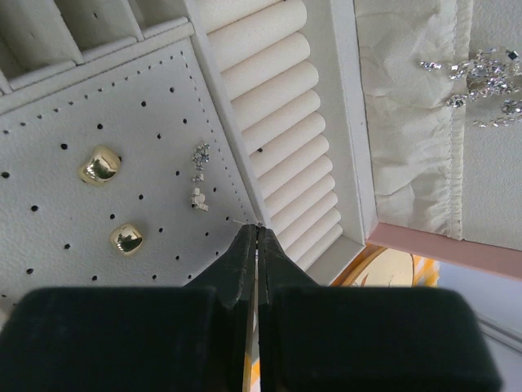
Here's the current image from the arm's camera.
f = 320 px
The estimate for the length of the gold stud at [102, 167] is 1.2 cm.
